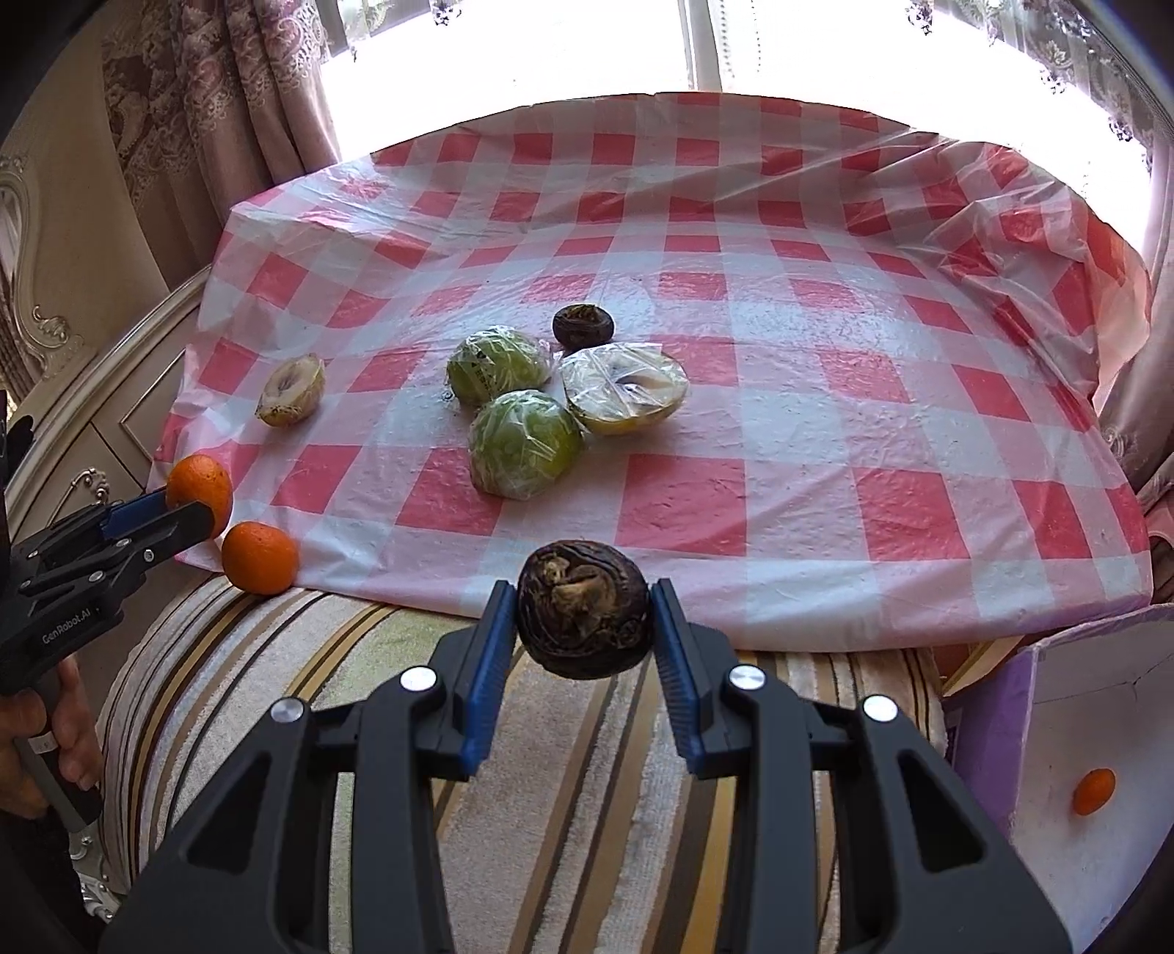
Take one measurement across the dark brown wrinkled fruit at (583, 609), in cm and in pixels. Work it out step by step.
Physical span ≈ 3.8 cm
Endpoints: (580, 540), (587, 679)
Apparent span = √((587 − 580)² + (679 − 540)²) = 139 px
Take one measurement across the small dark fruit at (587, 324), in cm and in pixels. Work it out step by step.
Physical span ≈ 4.0 cm
Endpoints: (553, 331), (612, 319)
Apparent span = √((612 − 553)² + (331 − 319)²) = 60 px
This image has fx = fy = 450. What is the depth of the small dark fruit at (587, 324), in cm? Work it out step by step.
Depth = focal length × physical span ÷ apparent span = 450 × 4.0 ÷ 60 = 30.0 cm
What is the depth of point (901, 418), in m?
0.22
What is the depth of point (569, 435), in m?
0.22
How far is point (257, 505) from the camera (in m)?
0.25
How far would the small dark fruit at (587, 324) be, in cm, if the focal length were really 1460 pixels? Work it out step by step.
Depth = focal length × physical span ÷ apparent span = 1460 × 4.0 ÷ 60 = 97.3 cm
